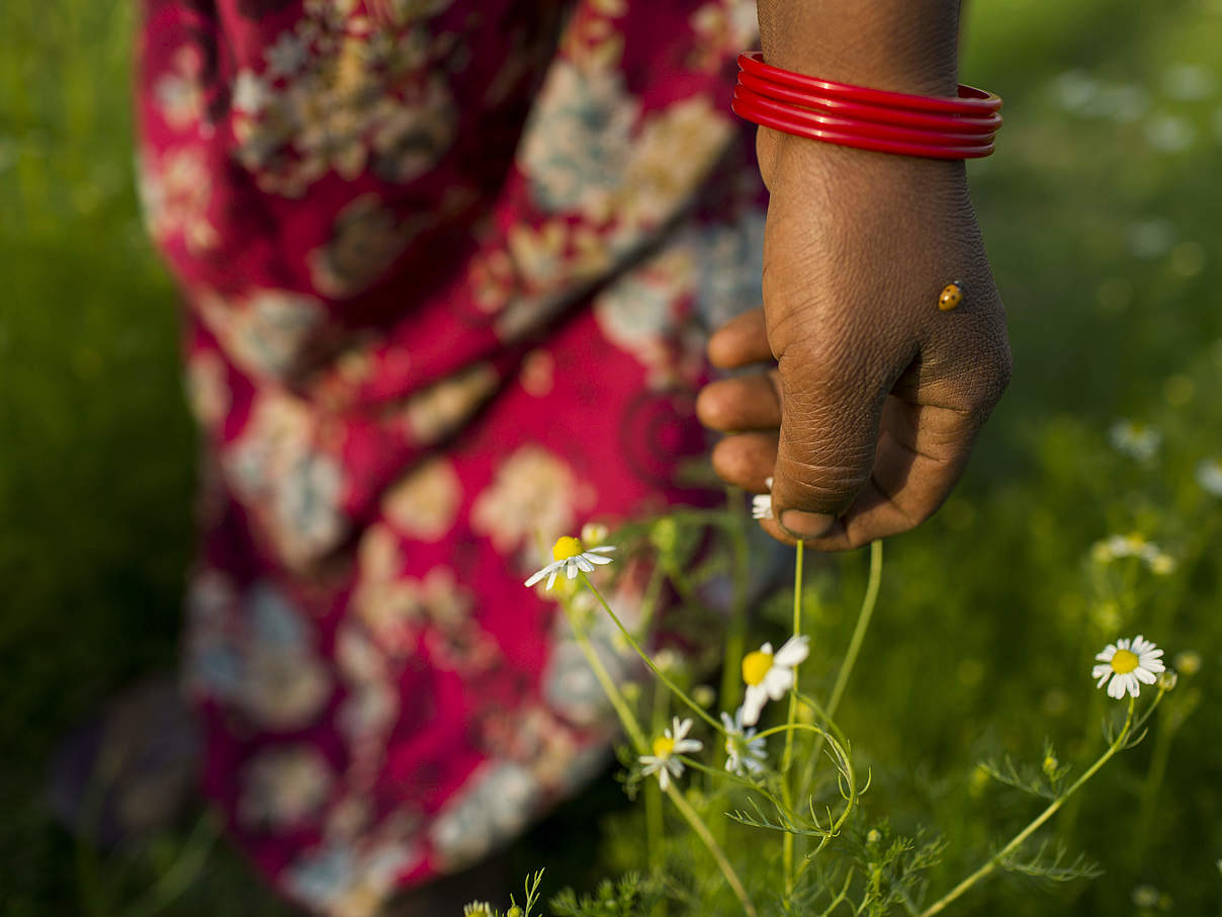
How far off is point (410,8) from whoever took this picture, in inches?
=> approximately 20 inches
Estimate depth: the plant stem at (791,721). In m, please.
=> approximately 0.40 meters
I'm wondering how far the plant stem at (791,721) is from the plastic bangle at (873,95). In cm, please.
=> approximately 16 centimeters
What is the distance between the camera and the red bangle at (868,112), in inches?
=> approximately 15 inches
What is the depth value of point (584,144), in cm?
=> approximately 58 centimeters
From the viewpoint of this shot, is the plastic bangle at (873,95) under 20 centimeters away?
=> no
